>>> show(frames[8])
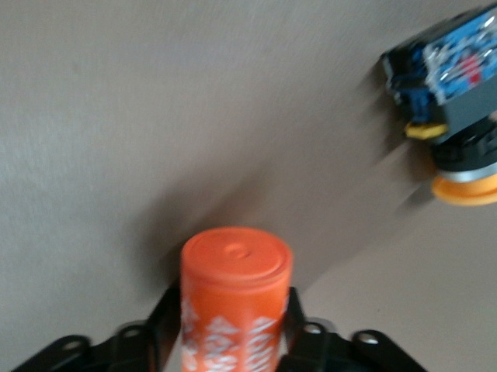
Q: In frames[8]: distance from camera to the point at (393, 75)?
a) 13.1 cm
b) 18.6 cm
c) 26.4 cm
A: a)
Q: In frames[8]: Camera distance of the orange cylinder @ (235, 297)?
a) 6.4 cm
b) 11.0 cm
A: b)
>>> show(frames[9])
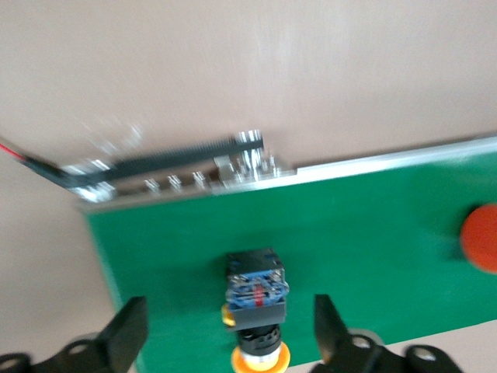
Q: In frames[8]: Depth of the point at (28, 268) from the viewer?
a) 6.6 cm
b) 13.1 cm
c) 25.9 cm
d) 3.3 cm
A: b)
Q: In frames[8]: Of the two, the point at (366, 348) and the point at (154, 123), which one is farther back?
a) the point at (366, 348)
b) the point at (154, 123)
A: b)
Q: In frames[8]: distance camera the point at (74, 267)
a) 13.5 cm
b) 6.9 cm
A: a)
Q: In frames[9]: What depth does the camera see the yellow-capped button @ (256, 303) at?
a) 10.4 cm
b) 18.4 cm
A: b)
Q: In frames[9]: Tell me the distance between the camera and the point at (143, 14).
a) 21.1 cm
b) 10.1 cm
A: a)
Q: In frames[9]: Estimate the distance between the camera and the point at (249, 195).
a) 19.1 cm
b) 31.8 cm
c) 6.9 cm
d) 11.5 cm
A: a)
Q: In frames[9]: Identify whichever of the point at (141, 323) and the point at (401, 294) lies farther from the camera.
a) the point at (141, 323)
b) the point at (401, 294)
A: b)
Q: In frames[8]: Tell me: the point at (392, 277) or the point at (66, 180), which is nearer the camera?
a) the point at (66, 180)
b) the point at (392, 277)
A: a)
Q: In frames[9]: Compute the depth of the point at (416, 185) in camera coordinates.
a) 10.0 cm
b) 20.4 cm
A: b)
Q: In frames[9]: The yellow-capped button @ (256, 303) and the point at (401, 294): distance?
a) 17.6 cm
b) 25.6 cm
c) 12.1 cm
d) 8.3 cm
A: c)
